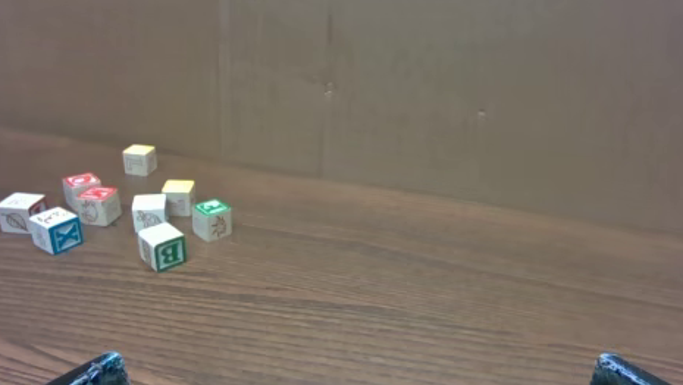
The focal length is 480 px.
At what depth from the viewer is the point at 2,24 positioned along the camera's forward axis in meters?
0.70

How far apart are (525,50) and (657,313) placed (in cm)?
30.4

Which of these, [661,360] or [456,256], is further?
[456,256]

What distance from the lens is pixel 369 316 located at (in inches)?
15.42

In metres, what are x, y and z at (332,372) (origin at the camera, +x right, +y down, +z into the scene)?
(-0.006, 0.127, 0.333)

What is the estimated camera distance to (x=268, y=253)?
46.9cm

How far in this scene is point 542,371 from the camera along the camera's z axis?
1.138 feet

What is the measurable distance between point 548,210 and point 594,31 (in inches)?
8.46

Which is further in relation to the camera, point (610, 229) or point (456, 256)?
point (610, 229)

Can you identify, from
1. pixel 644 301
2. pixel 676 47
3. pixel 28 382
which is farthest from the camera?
pixel 676 47

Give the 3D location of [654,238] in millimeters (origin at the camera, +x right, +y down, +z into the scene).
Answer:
(376, 56, 556)

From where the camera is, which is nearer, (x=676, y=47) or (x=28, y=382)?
(x=28, y=382)

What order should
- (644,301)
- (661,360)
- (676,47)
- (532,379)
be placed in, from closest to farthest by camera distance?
(532,379) < (661,360) < (644,301) < (676,47)

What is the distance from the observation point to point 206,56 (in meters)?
0.63

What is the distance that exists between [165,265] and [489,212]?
1.246 ft

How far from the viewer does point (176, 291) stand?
40.6 centimetres

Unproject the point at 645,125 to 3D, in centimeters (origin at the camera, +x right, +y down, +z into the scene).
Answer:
(34.5, -7.6, 52.9)

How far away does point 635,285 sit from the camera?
0.46m

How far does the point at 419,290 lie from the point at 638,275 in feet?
0.79

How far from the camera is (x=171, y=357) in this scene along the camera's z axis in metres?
0.34

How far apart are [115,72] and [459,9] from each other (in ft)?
1.55

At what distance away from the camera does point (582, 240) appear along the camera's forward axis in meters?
0.54

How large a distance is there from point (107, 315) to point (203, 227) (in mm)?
131
